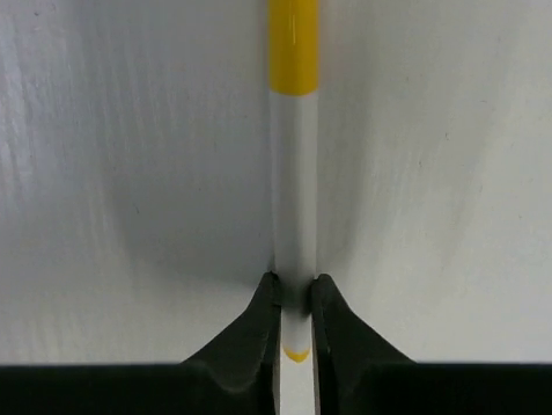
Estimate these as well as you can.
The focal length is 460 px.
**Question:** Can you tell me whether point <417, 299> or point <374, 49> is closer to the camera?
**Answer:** point <374, 49>

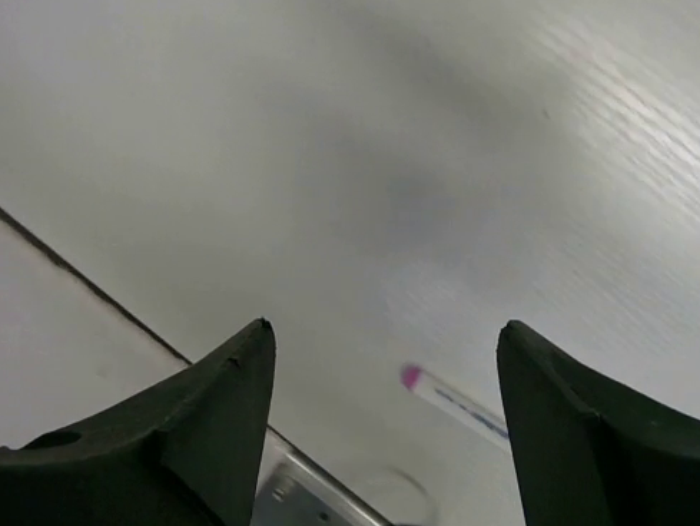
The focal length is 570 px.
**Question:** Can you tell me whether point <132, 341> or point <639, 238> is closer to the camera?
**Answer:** point <639, 238>

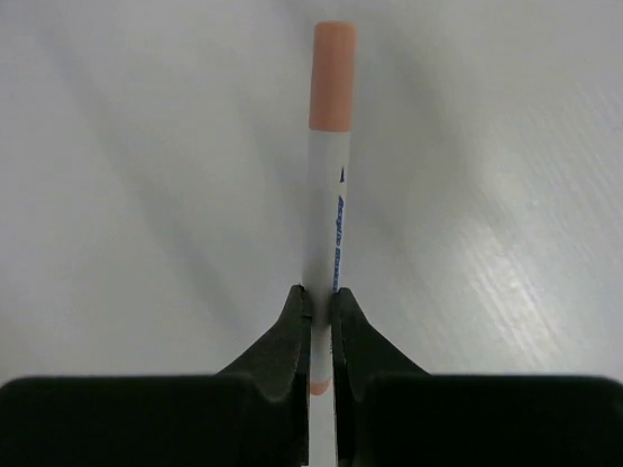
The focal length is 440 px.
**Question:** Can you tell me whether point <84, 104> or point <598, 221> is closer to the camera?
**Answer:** point <598, 221>

